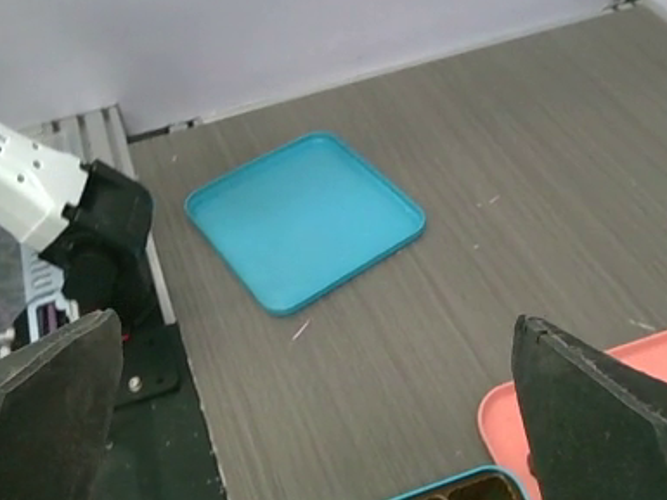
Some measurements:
Between point [127, 459] and point [193, 12], the one that lies farther from the camera is point [193, 12].
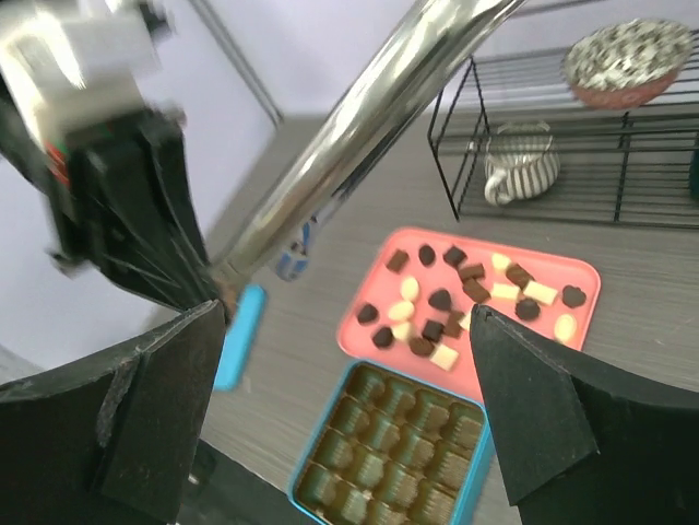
Between point [19, 270] and point [291, 393], the one that lies farther from the camera is point [19, 270].
